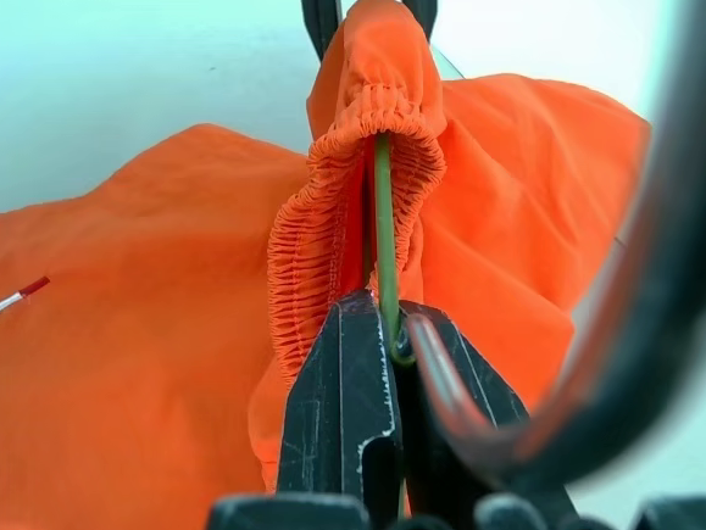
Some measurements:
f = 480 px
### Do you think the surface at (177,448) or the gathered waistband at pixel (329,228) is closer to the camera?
the gathered waistband at pixel (329,228)

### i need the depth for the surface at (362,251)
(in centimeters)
11.4 cm

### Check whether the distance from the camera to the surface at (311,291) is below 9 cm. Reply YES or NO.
NO

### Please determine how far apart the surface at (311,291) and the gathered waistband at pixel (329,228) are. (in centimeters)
1.6 cm

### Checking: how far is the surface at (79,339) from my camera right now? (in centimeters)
22.5 cm

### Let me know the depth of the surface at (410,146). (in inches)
4.1 in

